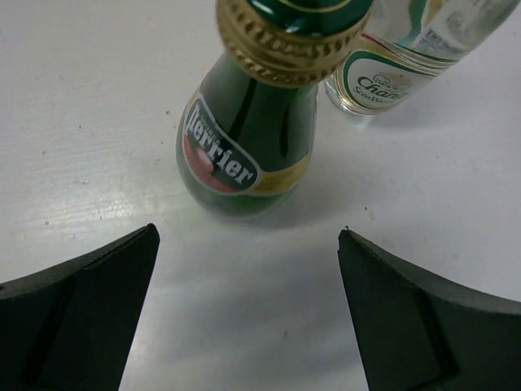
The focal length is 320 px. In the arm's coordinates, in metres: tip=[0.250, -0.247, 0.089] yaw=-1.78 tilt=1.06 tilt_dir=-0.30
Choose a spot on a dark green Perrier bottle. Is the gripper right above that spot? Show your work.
Dark green Perrier bottle: at (249, 138)
Going straight down, the gripper lands at: (232, 241)
Offset right in the picture ≈ -0.007 m, ignoring height (the point only appears right of the landing spot because of the viewpoint)
Offset up in the picture ≈ 0.026 m
Picture right, in the arm's axes = (cos(yaw), sin(yaw)) = (cos(-1.78), sin(-1.78)) = (-0.208, -0.978)
Picture up, in the arm's axes = (-sin(yaw), cos(yaw)) = (0.978, -0.208)
Move = offset right × picture right + offset up × picture up = -0.007 × (-0.208, -0.978) + 0.026 × (0.978, -0.208) = (0.027, 0.001) m
Goal = tip + move = (0.250, -0.247) + (0.027, 0.001) = (0.277, -0.246) m
Distance to move = √(0.027² + 0.001²) = 0.027 m
Lined up (within 0.02 m)? 0.027 ≥ 0.02, so no
